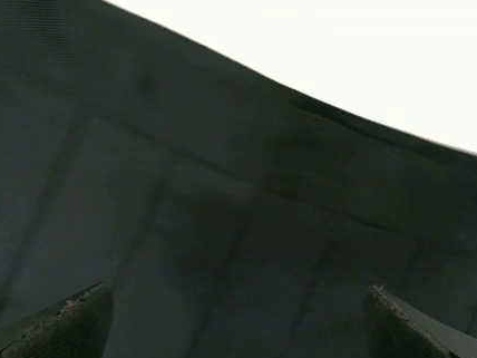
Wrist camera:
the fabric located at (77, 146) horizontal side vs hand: left
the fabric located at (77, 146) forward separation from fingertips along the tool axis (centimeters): 7.0
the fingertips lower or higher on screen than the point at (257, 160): lower
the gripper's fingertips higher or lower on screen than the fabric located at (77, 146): lower
